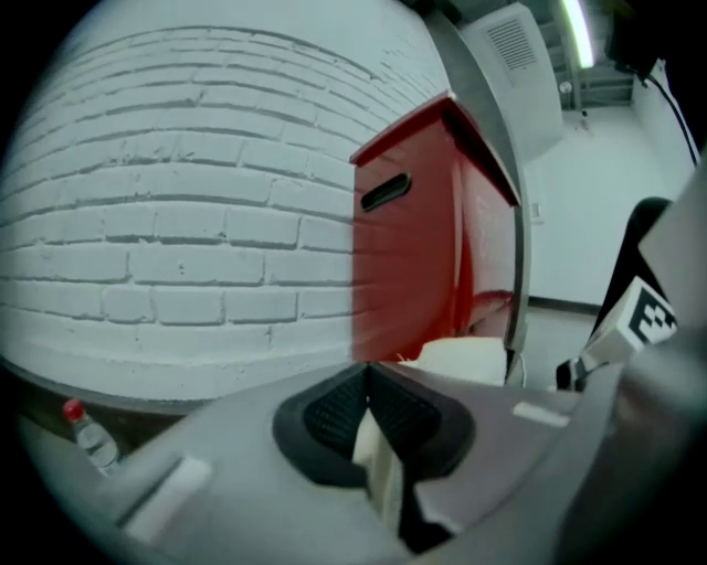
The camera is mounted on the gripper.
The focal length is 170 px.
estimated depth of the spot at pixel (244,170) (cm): 21.4
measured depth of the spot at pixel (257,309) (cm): 25.4
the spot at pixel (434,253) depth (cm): 15.1
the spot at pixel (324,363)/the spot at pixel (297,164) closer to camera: spot at pixel (297,164)
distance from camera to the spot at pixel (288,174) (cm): 25.5
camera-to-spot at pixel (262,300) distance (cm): 25.8
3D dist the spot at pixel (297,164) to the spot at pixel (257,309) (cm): 27.0
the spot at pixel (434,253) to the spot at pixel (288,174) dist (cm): 27.7
